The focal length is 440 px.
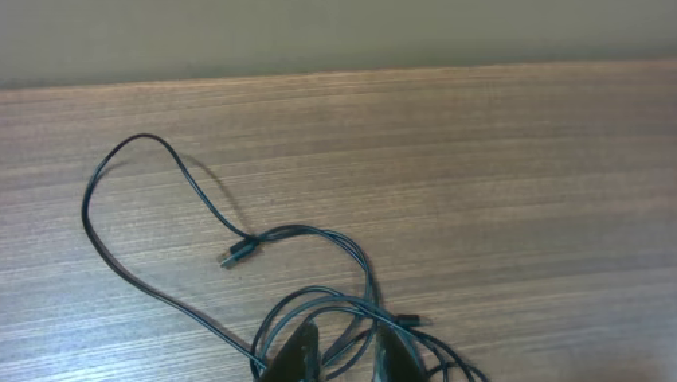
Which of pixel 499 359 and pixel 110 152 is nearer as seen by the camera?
pixel 499 359

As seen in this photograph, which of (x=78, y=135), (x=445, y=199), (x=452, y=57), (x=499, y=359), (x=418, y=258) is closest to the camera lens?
(x=499, y=359)

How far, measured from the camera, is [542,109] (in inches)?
16.71

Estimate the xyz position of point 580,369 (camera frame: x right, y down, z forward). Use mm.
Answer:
(177, 130, 309)

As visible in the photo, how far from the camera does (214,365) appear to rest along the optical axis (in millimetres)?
309

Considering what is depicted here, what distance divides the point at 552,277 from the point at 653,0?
299 mm

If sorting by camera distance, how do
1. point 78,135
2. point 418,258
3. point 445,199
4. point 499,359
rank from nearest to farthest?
point 499,359, point 418,258, point 445,199, point 78,135

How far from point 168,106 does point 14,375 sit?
245mm

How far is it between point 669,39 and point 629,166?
18.0cm

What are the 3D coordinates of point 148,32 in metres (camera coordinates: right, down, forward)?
(-0.171, -0.142, 0.396)

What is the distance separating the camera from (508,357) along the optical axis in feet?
1.026

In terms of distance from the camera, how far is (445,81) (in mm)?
440

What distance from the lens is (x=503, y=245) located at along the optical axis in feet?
1.164

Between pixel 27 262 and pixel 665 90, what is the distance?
2.008 ft

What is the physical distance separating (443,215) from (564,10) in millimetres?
243

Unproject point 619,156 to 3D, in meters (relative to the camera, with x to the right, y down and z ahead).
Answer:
(0.265, -0.032, 0.399)

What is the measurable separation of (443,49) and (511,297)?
0.841 feet

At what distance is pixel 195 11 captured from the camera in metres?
0.382

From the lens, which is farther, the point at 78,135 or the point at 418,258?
the point at 78,135

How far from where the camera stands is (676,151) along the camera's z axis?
0.403m

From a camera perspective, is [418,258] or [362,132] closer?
[418,258]

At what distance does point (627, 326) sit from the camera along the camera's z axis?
324 millimetres

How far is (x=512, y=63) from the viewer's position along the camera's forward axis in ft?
1.491
